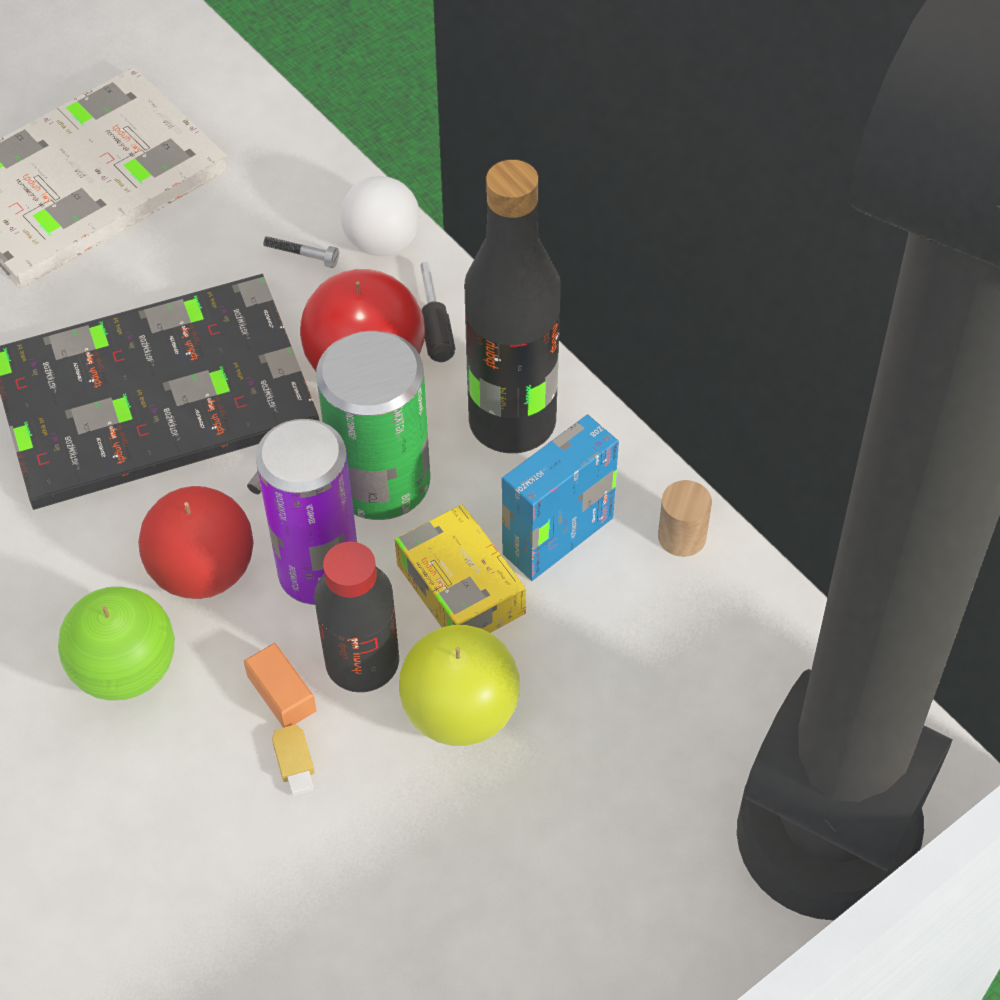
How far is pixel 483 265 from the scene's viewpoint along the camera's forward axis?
3.773 ft

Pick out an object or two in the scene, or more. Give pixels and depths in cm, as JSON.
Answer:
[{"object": "ball", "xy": [380, 216], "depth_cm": 133.2}, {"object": "bottle", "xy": [512, 319], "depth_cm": 116.1}]

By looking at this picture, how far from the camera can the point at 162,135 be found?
1426 mm

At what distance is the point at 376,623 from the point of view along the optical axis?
3.654 feet

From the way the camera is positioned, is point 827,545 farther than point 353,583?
Yes

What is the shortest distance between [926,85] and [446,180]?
167.0cm

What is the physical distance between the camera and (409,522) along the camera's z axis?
4.083ft

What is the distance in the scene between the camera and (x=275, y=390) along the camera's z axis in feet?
4.240

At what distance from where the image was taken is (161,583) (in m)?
1.181

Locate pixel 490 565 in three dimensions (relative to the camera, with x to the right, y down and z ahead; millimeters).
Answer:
(-6, 41, 1187)

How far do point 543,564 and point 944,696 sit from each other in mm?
828

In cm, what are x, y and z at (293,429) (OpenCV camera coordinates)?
(-12.2, -4.2, 112.1)

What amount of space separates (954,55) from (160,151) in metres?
0.936

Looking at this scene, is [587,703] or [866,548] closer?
[866,548]

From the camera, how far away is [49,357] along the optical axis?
131.0 cm

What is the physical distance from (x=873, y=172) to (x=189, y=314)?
81.0 centimetres

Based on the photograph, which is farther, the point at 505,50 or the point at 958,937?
the point at 505,50

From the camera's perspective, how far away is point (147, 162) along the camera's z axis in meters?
1.410
